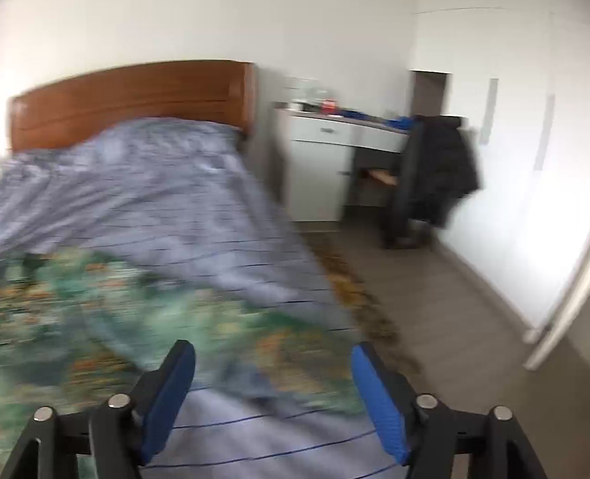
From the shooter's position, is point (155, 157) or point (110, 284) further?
point (155, 157)

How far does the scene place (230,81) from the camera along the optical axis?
1.596 m

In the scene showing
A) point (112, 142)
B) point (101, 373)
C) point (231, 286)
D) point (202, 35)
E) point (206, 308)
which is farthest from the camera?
point (202, 35)

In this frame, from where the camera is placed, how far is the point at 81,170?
1117 mm

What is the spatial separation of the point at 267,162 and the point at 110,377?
1895 millimetres

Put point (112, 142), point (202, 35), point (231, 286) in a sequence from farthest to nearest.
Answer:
point (202, 35) → point (112, 142) → point (231, 286)

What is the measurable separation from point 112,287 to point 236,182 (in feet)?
2.335

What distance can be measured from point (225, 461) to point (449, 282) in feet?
5.745

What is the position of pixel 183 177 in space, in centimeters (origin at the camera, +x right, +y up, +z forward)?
(-43.5, 25.5, 104.8)

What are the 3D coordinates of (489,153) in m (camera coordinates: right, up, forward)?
(1.272, 0.591, 1.466)

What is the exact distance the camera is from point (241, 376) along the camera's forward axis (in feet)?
1.006

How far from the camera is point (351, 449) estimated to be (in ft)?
0.816

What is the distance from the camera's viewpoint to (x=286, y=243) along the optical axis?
26.68 inches

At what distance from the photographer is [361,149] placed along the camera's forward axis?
6.197 ft

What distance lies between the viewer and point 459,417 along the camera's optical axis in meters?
0.068

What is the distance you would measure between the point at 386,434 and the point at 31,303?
1.900 feet

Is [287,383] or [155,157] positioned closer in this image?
[287,383]

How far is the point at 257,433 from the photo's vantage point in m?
0.263

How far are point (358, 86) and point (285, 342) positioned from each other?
2.179 meters

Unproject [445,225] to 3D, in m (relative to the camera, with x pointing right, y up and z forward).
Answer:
(1.107, 0.128, 1.880)

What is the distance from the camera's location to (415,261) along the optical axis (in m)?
1.782

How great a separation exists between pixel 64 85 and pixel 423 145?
2.255 meters

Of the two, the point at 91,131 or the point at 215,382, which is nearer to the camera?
the point at 215,382
